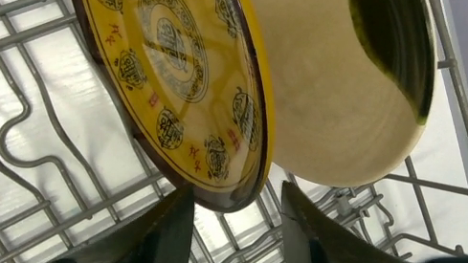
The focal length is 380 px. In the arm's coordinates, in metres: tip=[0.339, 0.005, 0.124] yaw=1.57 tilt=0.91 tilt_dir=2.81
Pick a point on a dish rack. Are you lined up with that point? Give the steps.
Dish rack: pixel (45, 171)
Spot straight below the gripper: (237, 192)
Offset right in the image ≈ -0.079 m
Offset up in the image ≈ 0.003 m
Image right, in the arm's axes = (cos(yaw), sin(yaw)) = (cos(1.57), sin(1.57)) = (0.001, 1.000)
Image up, in the arm's axes = (-sin(yaw), cos(yaw)) = (-1.000, 0.001)
Move = offset right * image right + offset up * image up = -0.079 * (0.001, 1.000) + 0.003 * (-1.000, 0.001) = (-0.003, -0.079) m
New position = tip + move = (0.339, 0.005) + (-0.003, -0.079) = (0.336, -0.074) m
Length of the move = sqrt((-0.003)^2 + (-0.079)^2) = 0.079 m
Lined up (within 0.02 m)? 0.079 >= 0.02, so no
